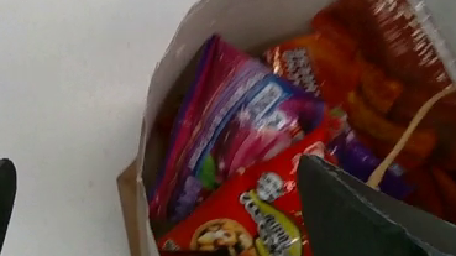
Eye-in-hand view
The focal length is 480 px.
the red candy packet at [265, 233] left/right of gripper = right
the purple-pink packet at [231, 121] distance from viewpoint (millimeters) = 304
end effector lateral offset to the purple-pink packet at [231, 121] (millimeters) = 39 right
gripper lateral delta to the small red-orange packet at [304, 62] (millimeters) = 90 right
